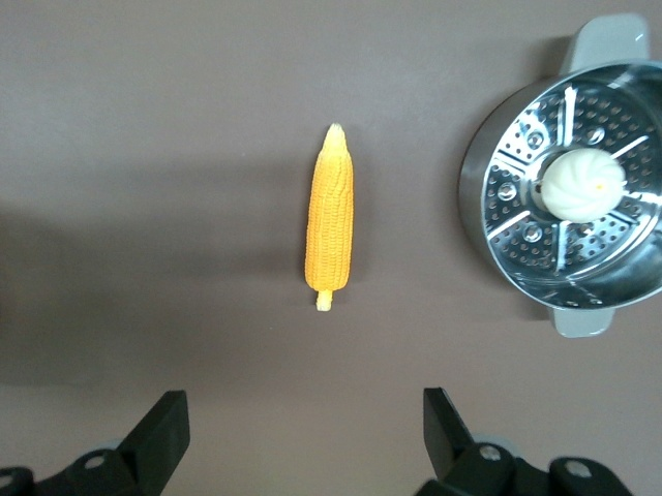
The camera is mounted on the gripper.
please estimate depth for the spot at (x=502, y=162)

Around 44.0 cm.

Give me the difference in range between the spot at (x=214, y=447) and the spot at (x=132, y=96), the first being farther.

Around 13.2 cm, I think.

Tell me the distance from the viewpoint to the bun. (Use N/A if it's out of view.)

Depth: 40.3 cm.

